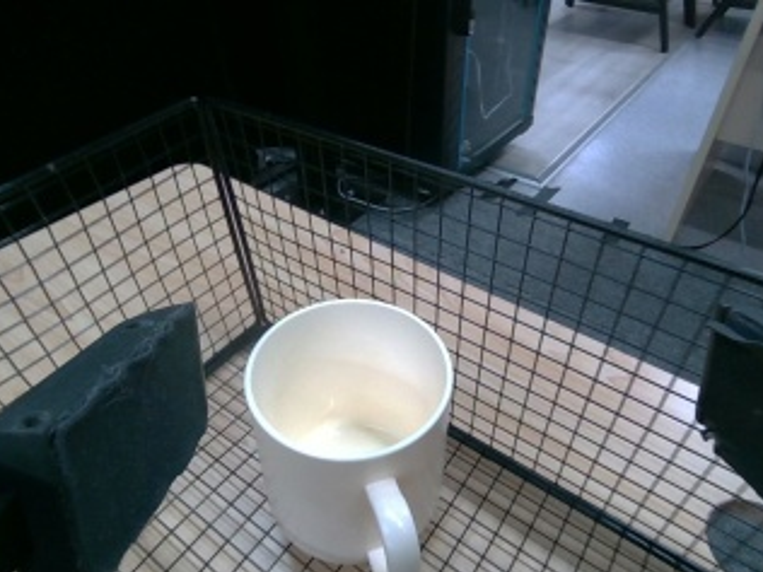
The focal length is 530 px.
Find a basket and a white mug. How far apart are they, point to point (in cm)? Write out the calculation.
Basket: pixel (225, 211), depth ~ 29.6 cm
White mug: pixel (348, 375), depth ~ 25.8 cm
Difference in the image plane ~ 11.4 cm
Depth difference = 29.6 - 25.8 = 3.8 cm
Distance = sqrt(difference in the image plane**2 + depth difference**2) = sqrt(11.4**2 + 3.8**2) = 12.0 cm
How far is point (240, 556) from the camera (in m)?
0.249
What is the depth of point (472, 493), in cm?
26.9
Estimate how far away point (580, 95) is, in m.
2.198
